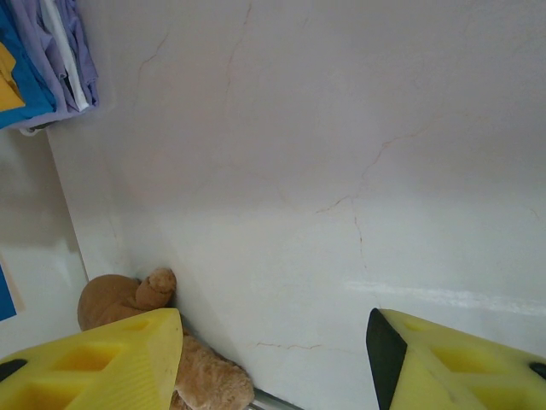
In this image, the depth of the spot at pixel x=392, y=350 is roughly 8 centimeters.
In this image, the depth of the spot at pixel x=333, y=75 is roughly 25 centimeters.
In this image, the depth of the spot at pixel x=119, y=68 is roughly 44 centimeters.
